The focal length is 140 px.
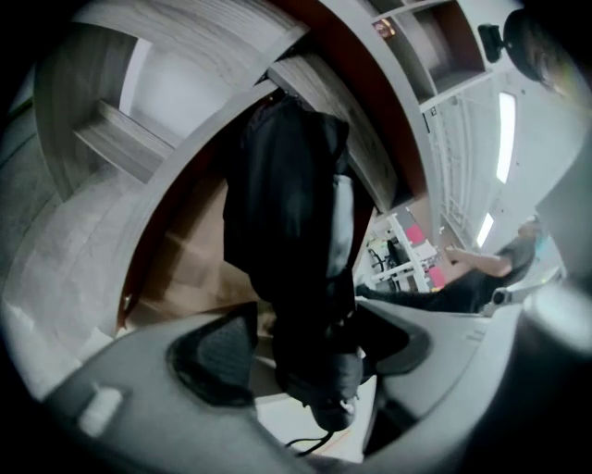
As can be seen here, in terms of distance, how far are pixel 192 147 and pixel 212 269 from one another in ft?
0.33

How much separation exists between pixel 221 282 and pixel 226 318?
47 millimetres

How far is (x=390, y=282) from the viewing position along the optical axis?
6.653 ft

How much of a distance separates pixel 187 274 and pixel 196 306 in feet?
0.10

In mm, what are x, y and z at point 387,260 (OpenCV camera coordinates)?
(1797, 553, 2634)

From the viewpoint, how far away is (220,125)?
0.07 m

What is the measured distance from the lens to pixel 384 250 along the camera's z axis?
2.83 meters

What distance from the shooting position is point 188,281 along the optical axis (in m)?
0.10

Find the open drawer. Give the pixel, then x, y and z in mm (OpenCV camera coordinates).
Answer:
(185, 264), at (-101, 26, 99)

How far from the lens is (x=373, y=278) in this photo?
2134mm

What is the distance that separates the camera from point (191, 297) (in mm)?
98

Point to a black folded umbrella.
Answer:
(287, 213)

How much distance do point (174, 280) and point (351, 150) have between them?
19.4cm

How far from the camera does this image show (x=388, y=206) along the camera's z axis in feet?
0.55

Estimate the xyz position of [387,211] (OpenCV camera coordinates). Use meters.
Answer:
(0.116, -0.031, 0.170)

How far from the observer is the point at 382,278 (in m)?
2.15
